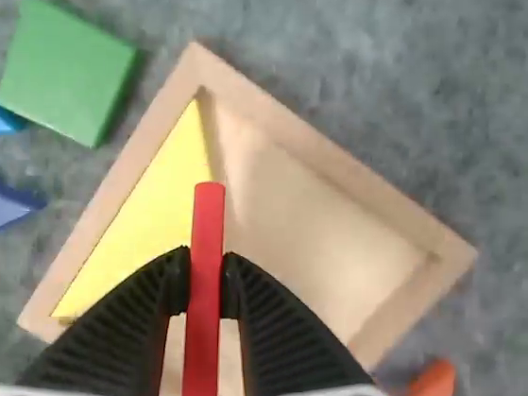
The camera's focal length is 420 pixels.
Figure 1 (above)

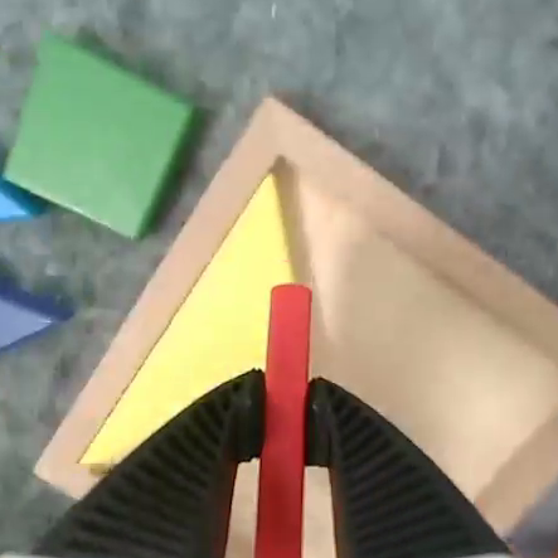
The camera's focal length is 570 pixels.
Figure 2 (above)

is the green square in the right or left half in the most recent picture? left
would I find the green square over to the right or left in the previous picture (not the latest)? left
